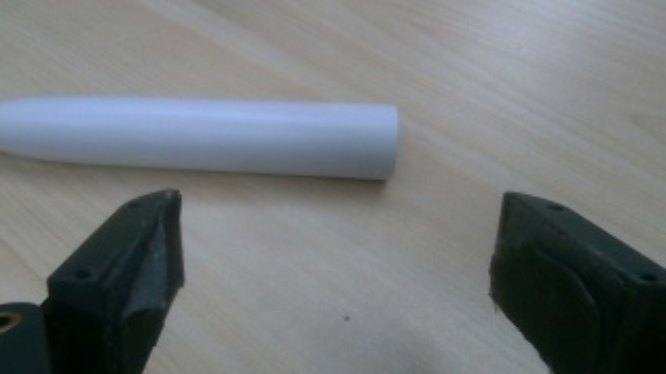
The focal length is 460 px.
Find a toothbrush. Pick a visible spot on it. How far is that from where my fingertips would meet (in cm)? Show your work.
Where the fingertips would meet: pixel (331, 212), depth ≈ 11.2 cm
Toothbrush: pixel (223, 136), depth ≈ 15.7 cm
Forward = object depth - fingertip depth = 15.7 - 11.2 = 4.5 cm
Right of the fingertips ≈ -3.3 cm
Down from the fingertips ≈ -2.3 cm
Straight-line distance = √(forward² + right² + down²) = √(4.5² + (-3.3)² + (-2.3)²) = 6.0 cm
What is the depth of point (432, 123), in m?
0.173
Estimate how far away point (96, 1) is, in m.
0.230
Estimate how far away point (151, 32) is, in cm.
21.3
